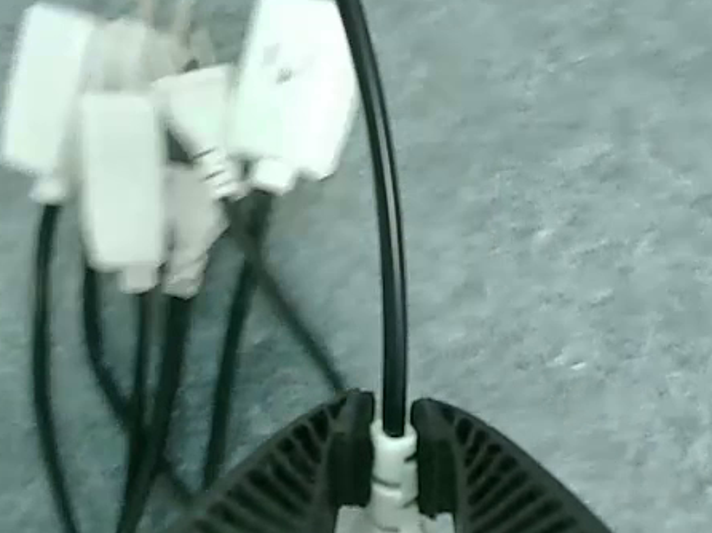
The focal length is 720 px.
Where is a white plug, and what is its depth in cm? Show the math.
Position in the image: (50, 69)
Opposite edges: (31, 174), (61, 7)
Span in the image = sqrt((61 - 31)^2 + (174 - 7)^2) = 170 px
True span ≈ 4.8 cm
Depth = focal length * true span / span in the image = 720 * 4.8 / 170 = 20.3 cm
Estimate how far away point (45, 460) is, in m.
0.224
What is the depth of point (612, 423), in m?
0.192
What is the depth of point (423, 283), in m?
0.208
